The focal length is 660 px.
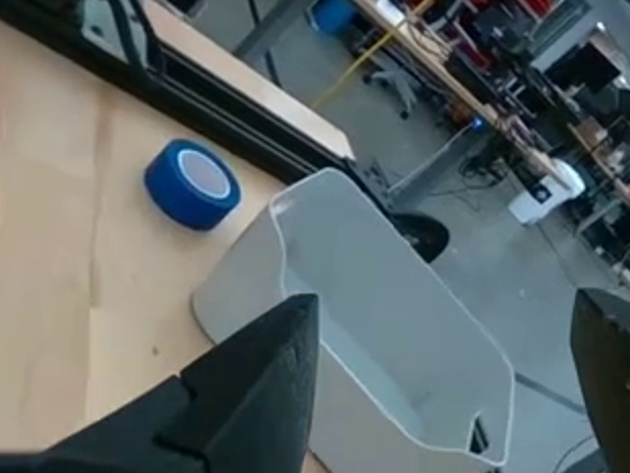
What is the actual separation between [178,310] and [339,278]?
13.8 cm

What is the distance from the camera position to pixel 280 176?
1.908 feet

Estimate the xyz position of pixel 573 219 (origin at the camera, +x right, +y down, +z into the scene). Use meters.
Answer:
(1.825, -0.120, 4.464)

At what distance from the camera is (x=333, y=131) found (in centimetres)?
75.1

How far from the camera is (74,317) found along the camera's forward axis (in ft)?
1.075

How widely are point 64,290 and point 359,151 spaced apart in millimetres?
3191

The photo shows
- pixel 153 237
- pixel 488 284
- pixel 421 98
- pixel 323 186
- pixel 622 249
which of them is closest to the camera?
pixel 153 237

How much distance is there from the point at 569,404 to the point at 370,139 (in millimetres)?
1778

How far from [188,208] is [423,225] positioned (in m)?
0.304

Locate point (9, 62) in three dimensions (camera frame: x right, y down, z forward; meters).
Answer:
(-0.186, -0.107, 0.416)

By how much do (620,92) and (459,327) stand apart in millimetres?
4120

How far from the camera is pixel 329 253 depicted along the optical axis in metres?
0.480

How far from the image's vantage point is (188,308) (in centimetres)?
38.9

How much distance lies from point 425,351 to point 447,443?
2.79 inches

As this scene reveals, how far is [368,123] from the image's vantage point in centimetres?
388.4

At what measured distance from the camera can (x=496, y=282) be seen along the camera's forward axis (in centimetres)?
361.0

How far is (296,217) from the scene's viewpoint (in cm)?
46.0

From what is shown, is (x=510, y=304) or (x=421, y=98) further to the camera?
(x=421, y=98)

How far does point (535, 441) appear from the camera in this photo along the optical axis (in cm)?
279.6

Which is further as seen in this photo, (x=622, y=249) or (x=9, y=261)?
(x=622, y=249)

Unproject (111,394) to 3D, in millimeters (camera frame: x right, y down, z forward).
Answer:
(-92, 71, 313)

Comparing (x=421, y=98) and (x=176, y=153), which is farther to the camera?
(x=421, y=98)

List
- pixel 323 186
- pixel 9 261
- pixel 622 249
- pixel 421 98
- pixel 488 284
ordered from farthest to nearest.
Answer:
pixel 421 98, pixel 622 249, pixel 488 284, pixel 323 186, pixel 9 261
